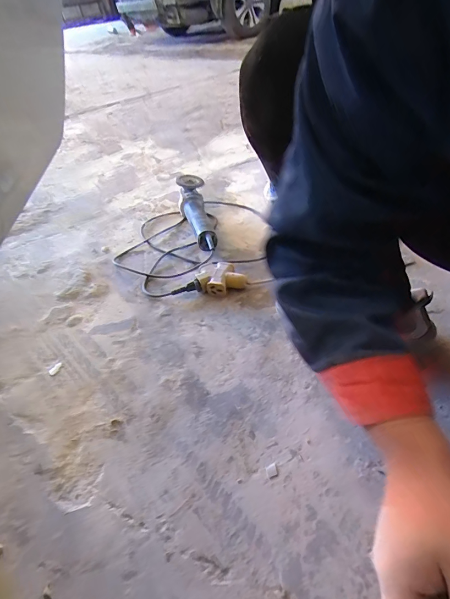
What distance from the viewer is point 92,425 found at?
59.9 cm

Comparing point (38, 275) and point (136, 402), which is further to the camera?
point (38, 275)

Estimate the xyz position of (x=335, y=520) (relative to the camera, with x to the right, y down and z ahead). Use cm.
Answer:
(14.5, 28.9, 45.6)

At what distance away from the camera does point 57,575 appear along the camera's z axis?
1.451 feet

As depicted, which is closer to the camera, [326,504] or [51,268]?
[326,504]

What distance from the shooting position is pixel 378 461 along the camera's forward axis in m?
0.503

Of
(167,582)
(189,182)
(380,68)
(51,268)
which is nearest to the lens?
(380,68)

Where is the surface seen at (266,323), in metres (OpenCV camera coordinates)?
(0.088, 0.052, 0.739)

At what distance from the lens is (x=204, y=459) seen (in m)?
0.539

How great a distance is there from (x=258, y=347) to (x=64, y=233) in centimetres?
78.9

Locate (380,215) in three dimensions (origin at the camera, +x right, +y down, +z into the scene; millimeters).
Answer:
(131, -71, 293)

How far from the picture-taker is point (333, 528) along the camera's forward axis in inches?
17.72

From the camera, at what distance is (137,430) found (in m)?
0.584

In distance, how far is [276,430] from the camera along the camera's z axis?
0.559m

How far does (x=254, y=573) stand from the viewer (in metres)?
0.426

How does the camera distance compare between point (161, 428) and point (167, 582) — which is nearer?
point (167, 582)

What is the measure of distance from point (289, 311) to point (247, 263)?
580 mm

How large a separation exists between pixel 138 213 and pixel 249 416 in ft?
2.741

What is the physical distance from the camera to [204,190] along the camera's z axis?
1.189 meters

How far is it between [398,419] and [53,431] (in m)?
0.557

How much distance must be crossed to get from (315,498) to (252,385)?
0.671 ft

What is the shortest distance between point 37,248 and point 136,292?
1.430 feet

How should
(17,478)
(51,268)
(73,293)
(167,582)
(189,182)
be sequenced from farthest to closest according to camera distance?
(189,182) > (51,268) > (73,293) > (17,478) > (167,582)
